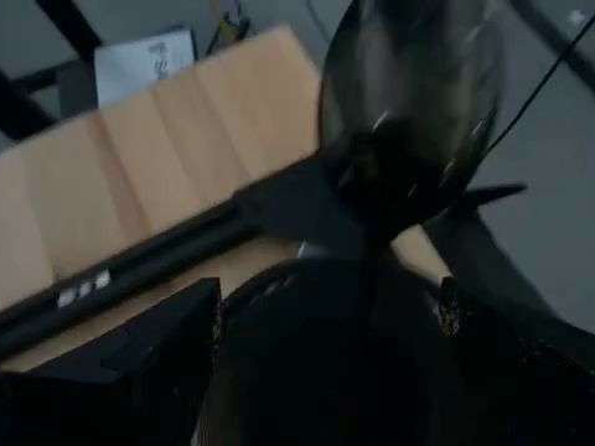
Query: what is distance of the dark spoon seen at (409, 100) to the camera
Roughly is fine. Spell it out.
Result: eight centimetres
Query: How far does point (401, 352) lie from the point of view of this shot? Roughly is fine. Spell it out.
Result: eighteen centimetres
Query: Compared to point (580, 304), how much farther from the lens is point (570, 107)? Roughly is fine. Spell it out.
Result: twenty centimetres
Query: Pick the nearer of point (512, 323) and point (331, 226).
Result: point (512, 323)
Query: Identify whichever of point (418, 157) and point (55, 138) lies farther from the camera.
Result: point (55, 138)
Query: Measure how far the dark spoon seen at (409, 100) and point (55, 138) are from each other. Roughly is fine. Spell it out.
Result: twenty-six centimetres
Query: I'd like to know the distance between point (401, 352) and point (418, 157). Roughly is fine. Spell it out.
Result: twelve centimetres
